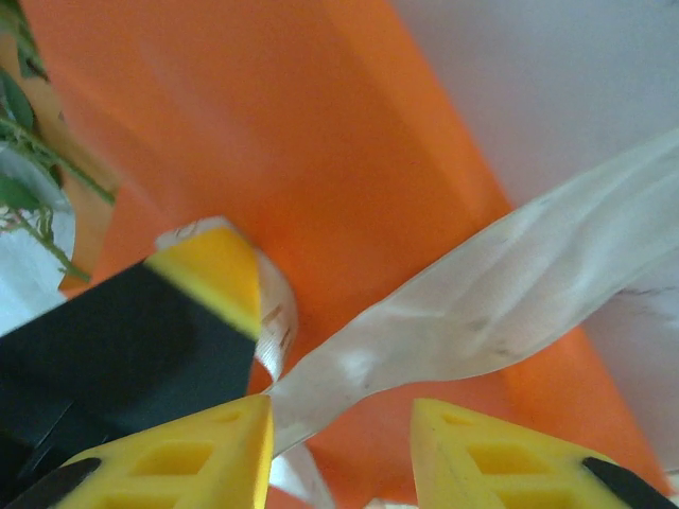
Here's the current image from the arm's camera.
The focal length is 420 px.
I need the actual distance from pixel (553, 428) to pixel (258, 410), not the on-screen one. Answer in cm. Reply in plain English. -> Measured point to point, pixel (553, 428) and pixel (258, 410) are 9.2cm apart.
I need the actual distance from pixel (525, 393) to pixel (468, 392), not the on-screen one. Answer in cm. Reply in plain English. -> Measured point to point, pixel (525, 393) and pixel (468, 392) are 1.8cm apart.
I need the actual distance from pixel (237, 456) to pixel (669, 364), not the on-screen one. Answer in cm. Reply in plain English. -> Measured point to point, pixel (237, 456) and pixel (669, 364) are 9.6cm apart.
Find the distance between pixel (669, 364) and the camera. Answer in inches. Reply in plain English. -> The distance between the lens and pixel (669, 364) is 3.7in.
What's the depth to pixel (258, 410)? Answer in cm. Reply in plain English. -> The range from the camera to pixel (258, 410) is 8.2cm.
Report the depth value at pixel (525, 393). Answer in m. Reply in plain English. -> The distance between the lens and pixel (525, 393) is 0.122m.
